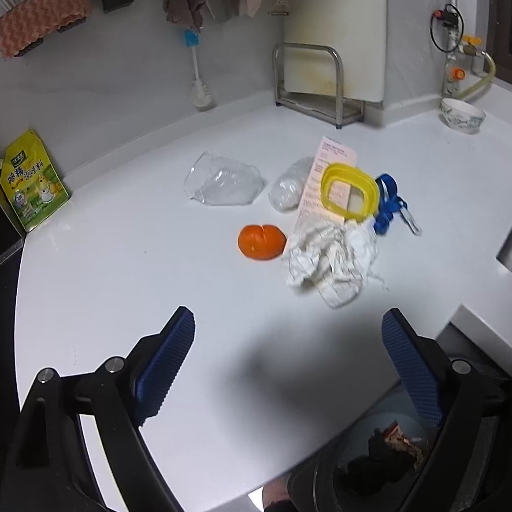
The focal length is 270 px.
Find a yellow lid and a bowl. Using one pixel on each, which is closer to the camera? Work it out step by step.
Yellow lid: at (336, 172), depth ≈ 32.4 cm
Bowl: at (465, 118), depth ≈ 47.0 cm
Compare the depths: 32.4 < 47.0
Closer: yellow lid
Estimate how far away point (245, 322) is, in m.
0.23
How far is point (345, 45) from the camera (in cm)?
39.5
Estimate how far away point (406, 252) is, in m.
0.28
